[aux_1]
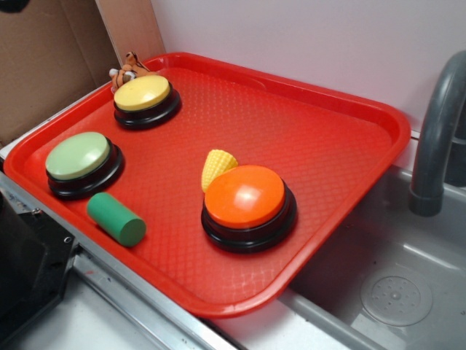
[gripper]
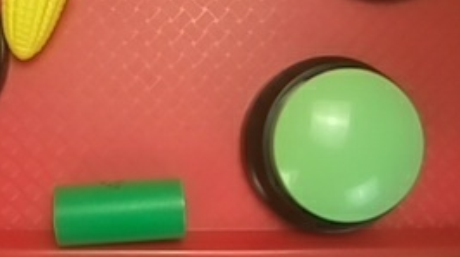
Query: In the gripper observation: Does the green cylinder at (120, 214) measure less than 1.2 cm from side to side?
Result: No.
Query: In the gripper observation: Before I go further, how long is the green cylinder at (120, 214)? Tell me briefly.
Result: Somewhere around 6.3 cm.
